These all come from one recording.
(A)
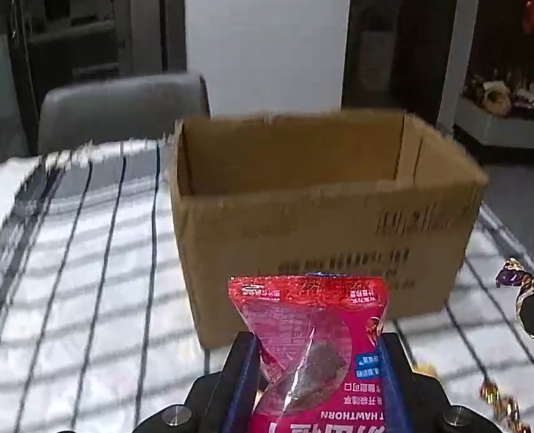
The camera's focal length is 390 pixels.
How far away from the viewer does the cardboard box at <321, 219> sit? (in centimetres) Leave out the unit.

25.7

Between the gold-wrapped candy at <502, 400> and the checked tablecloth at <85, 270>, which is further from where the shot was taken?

checked tablecloth

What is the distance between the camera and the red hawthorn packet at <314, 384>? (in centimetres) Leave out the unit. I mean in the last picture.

10.2

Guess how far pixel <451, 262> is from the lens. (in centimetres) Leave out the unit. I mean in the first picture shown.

30.7

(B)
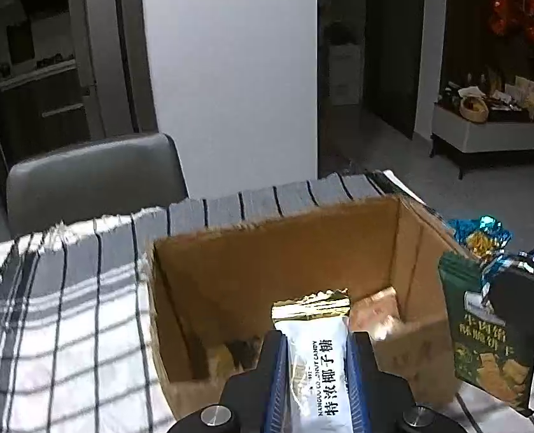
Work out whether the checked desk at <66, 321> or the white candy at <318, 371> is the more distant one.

checked desk

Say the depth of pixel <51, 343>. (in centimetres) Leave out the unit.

41.7

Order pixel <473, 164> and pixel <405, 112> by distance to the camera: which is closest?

pixel <473, 164>

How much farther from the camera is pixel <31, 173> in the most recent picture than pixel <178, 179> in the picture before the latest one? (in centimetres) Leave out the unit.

39.1

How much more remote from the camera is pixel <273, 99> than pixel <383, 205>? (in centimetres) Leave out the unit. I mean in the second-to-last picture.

122.2

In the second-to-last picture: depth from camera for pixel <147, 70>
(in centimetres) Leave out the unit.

149.1

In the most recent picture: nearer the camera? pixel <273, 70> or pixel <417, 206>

pixel <417, 206>

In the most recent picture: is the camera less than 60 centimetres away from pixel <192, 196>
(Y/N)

N

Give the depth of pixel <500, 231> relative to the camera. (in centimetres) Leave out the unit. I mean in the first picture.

45.6

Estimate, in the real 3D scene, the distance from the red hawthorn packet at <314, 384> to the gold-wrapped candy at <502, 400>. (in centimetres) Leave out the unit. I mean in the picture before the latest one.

24.7

